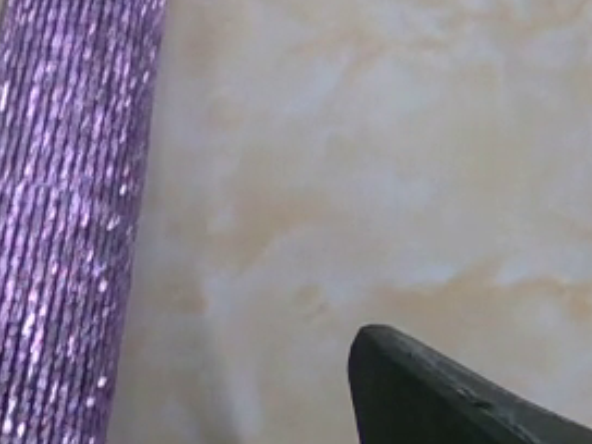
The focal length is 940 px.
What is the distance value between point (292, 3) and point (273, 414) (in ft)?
0.363

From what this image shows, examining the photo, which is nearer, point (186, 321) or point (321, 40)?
point (186, 321)

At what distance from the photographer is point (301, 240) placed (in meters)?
0.231

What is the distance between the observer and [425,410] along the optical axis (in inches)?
4.97

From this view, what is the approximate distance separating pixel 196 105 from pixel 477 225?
0.245 ft

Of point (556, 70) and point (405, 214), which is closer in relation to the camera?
point (405, 214)

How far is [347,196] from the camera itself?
238mm

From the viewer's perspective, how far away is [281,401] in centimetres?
21.4

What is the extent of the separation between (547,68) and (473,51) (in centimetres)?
2.0

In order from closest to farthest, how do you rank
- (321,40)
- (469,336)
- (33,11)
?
(33,11), (469,336), (321,40)

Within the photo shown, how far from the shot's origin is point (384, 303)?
0.229 metres

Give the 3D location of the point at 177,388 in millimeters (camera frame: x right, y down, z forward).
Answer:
(-27, 37, 210)

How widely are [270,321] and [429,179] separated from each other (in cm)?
5.6

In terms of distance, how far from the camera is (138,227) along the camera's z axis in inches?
8.73

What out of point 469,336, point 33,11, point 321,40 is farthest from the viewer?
point 321,40

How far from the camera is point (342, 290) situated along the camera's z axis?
0.228m

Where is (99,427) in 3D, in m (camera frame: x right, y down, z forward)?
(-0.038, 0.039, 0.177)

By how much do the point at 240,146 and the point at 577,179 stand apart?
8.5 centimetres

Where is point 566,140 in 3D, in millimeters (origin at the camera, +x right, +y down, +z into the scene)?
(67, -21, 259)

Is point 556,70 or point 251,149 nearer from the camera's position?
point 251,149

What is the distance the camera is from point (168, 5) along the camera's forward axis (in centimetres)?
24.8

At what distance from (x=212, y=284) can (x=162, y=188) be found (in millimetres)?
27

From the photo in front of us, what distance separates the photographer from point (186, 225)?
225mm
